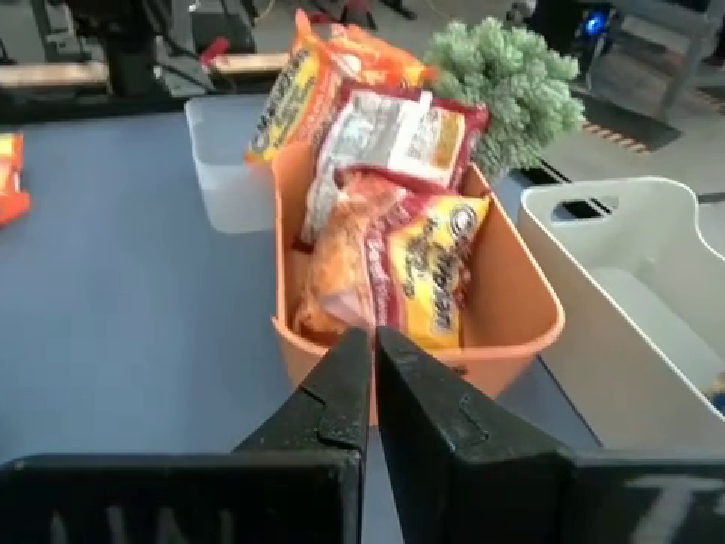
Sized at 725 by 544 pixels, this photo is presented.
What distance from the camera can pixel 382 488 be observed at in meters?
0.249

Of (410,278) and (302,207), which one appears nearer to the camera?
(410,278)

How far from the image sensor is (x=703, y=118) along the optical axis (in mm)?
3096

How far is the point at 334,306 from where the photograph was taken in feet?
0.943

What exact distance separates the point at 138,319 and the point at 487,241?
232mm

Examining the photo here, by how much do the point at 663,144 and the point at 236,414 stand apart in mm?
3097

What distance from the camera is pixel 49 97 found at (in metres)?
0.503

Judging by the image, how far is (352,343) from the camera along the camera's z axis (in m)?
0.095

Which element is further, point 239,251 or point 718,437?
point 239,251

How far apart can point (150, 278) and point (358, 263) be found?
0.161 meters

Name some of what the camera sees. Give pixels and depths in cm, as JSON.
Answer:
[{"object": "tray", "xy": [517, 302], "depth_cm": 28.3}]

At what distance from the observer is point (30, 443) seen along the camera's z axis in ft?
0.799

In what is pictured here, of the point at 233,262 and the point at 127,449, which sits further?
the point at 233,262

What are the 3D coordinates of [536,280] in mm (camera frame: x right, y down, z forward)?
(92, 4, 268)

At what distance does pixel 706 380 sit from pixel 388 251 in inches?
8.79

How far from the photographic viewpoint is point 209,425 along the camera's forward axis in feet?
0.868

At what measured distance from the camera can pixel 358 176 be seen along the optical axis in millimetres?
307

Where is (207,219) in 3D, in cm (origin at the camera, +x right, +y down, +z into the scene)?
(-13.1, -4.4, 40.8)
